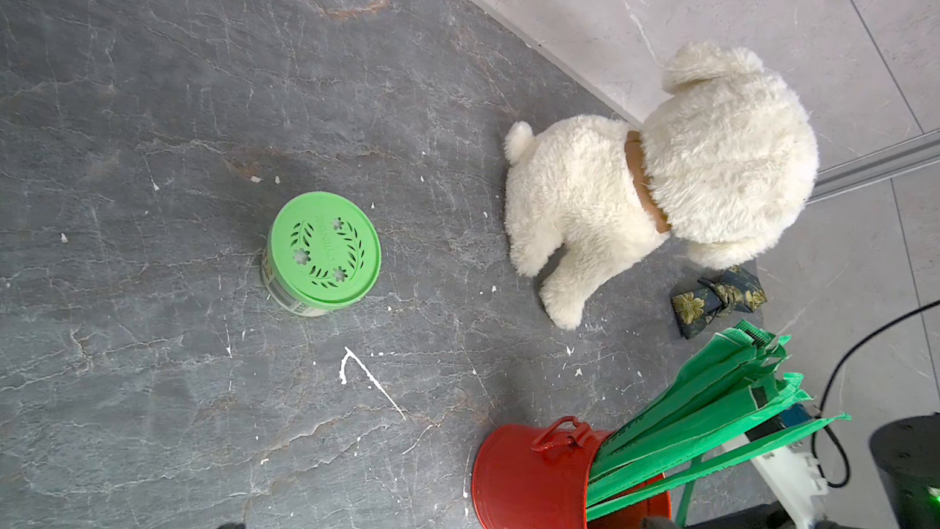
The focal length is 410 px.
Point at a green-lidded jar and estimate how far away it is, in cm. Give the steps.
Location: (322, 252)
Endpoints: (268, 240), (379, 272)
Size in pixels = √((379 − 268)² + (272 − 240)²) = 116 px
True size ≈ 6.7 cm
Distance = focal length × true size / size in pixels = 410 × 6.7 / 116 = 23.7 cm
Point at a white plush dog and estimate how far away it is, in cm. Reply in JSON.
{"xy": [713, 172], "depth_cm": 28.6}
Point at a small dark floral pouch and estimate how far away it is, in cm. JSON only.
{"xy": [729, 293], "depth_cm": 57.8}
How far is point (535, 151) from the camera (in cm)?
36.0
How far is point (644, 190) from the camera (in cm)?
32.6
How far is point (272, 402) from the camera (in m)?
0.261
